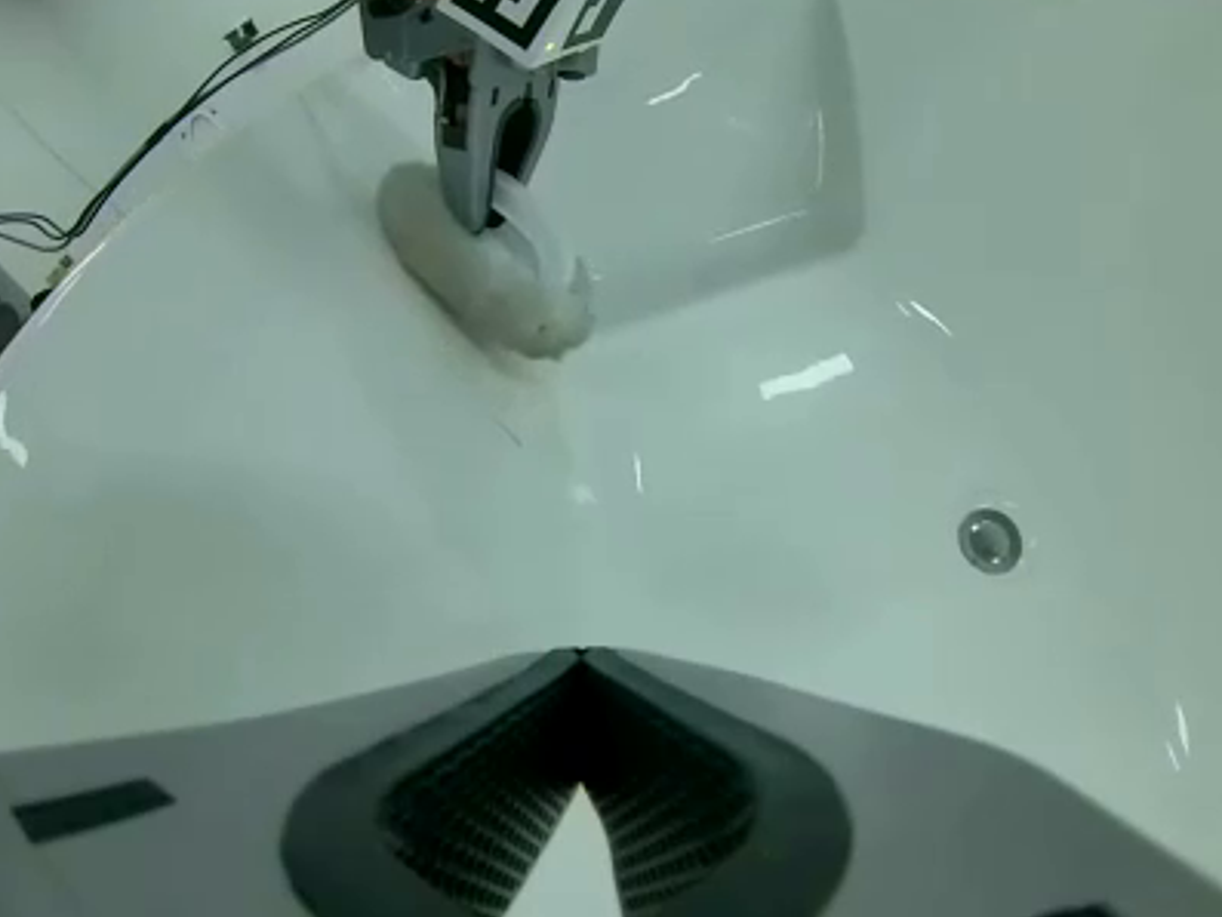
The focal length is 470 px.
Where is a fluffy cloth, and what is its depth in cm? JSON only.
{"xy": [487, 281], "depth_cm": 30.5}
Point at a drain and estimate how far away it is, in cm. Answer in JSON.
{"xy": [989, 533], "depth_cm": 36.7}
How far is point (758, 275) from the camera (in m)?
0.66
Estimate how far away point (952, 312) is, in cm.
48.2
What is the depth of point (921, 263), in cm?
51.9
